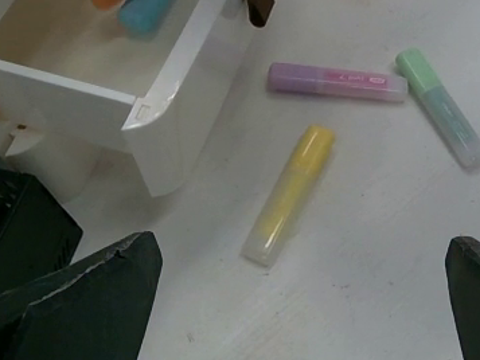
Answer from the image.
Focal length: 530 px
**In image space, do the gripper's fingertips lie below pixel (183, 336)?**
No.

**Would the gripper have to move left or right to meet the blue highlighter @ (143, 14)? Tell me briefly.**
The blue highlighter @ (143, 14) is positioned to the gripper's left.

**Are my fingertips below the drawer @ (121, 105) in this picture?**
Yes.

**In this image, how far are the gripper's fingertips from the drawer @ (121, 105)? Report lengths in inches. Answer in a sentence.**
Distance from the claw tips to the drawer @ (121, 105) is estimated at 6.1 in.

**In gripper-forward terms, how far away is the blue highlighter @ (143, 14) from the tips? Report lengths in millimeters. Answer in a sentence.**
In the pointing direction, the distance still to close between the jaws and the blue highlighter @ (143, 14) is 232 mm.

